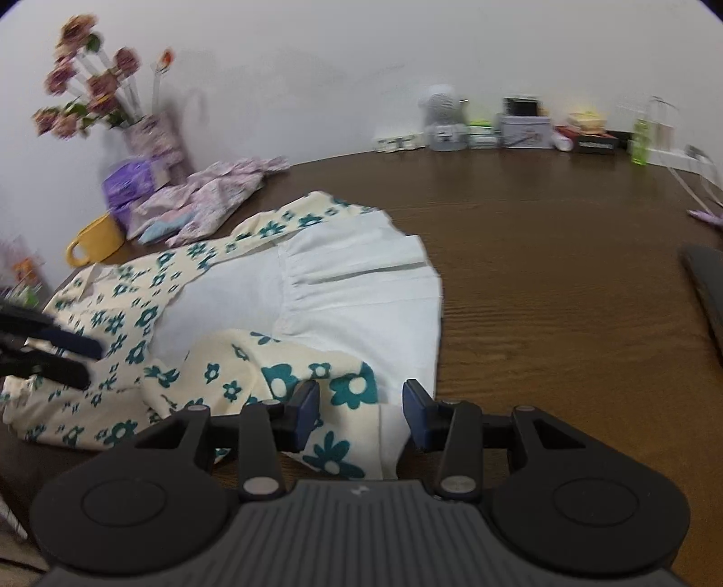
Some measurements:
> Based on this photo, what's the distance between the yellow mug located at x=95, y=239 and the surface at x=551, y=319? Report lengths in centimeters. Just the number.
77.4
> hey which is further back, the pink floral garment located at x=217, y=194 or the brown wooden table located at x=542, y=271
pink floral garment
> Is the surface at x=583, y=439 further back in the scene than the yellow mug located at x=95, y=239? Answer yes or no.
No.
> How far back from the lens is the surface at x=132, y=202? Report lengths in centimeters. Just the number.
59.0
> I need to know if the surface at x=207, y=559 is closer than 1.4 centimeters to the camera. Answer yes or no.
No.
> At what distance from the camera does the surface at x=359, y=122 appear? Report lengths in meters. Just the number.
0.646
